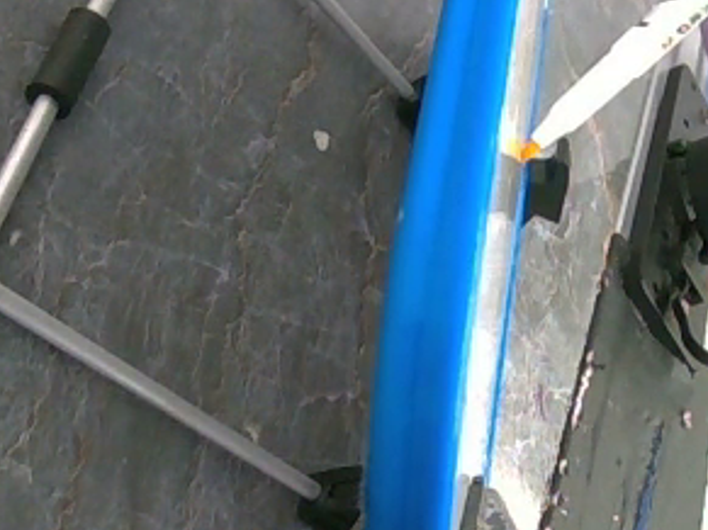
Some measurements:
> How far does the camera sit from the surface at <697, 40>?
25.2 in.
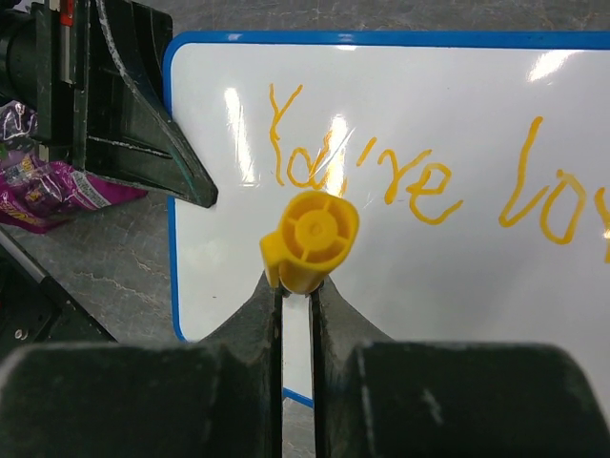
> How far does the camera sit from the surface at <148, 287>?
13.1 in.
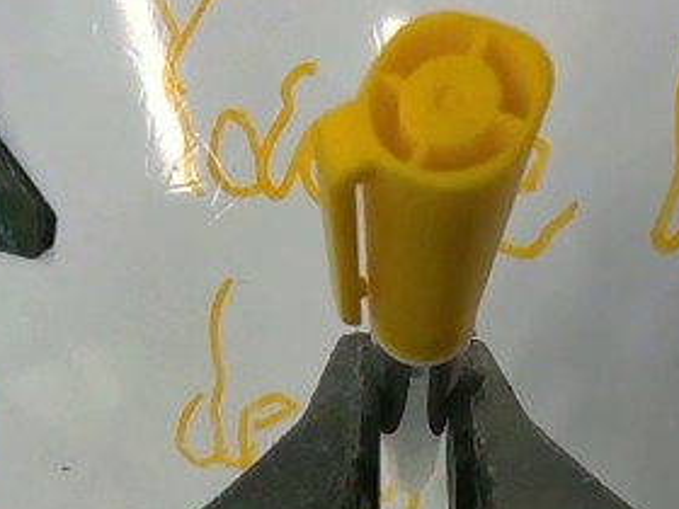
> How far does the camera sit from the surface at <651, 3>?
6.9 in.
